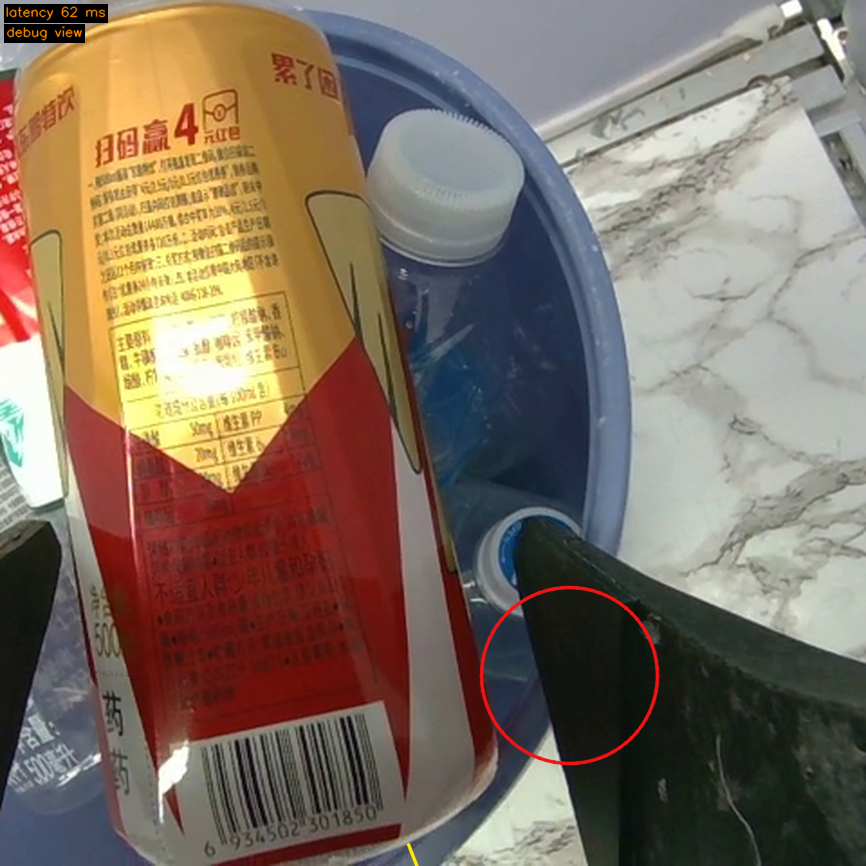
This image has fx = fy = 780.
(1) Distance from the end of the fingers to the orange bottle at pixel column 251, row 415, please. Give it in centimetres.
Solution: 3.8 cm
